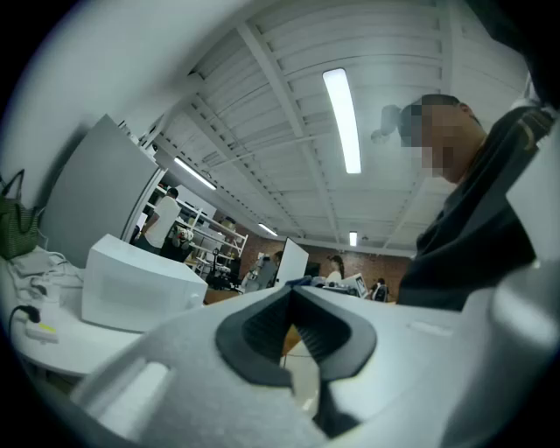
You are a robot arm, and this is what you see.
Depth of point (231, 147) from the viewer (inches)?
83.8 inches
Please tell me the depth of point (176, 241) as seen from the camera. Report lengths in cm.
157.0 centimeters
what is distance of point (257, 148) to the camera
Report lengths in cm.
204.7 centimeters
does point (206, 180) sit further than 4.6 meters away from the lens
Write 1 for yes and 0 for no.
0
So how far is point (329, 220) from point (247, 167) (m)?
2.304 meters
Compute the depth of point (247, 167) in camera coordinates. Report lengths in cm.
256.7 centimeters
